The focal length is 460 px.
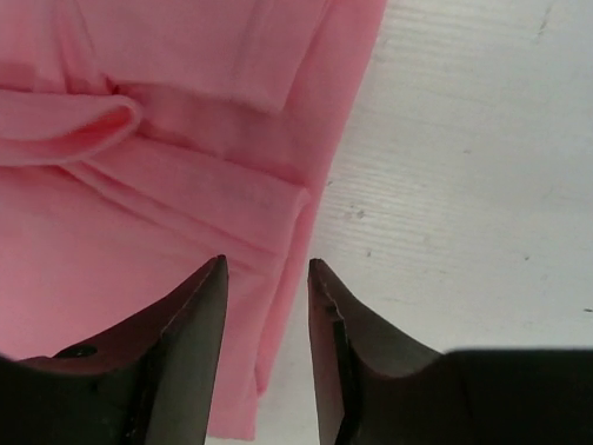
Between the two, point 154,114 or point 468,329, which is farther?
point 468,329

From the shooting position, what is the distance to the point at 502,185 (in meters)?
0.223

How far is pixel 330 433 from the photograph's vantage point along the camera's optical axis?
95 millimetres

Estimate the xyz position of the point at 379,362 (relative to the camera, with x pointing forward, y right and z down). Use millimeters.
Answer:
(72, 13, 22)

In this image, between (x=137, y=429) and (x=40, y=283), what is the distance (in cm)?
19.4

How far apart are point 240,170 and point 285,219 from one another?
1.18 inches

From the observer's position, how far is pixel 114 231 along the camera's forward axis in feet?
0.703

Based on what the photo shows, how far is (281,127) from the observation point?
203 millimetres

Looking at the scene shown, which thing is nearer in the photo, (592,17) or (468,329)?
(592,17)

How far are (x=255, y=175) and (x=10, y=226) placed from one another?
12.0 centimetres

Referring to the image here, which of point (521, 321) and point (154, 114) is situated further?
point (521, 321)

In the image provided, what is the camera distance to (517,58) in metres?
0.199

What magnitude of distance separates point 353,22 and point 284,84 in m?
0.038

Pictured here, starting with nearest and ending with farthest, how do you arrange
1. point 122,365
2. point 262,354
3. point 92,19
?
1. point 122,365
2. point 92,19
3. point 262,354

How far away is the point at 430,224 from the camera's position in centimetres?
23.0

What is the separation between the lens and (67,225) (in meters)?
0.213

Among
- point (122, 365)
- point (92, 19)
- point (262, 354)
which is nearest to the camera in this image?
point (122, 365)

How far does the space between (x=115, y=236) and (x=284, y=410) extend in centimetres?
14.6

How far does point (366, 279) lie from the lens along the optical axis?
24.2 cm

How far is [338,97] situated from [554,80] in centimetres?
9.6

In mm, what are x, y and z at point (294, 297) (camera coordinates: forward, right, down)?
(246, -1, 40)

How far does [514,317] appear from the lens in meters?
0.253

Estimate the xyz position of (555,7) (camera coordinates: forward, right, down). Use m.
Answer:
(0.191, 0.108, -0.089)
